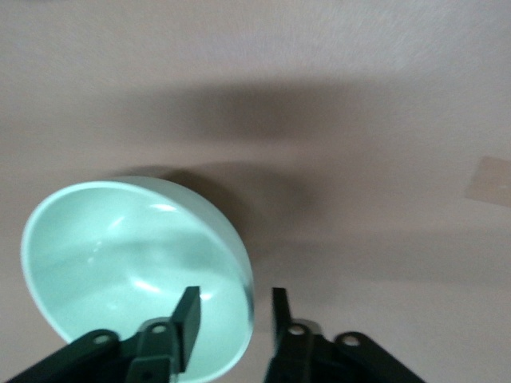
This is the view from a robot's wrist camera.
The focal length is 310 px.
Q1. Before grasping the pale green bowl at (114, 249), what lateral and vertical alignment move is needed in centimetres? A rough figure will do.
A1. left: 9 centimetres, up: 1 centimetre

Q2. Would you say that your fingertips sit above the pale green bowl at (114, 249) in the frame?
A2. no

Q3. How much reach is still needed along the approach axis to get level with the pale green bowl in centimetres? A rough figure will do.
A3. about 5 centimetres

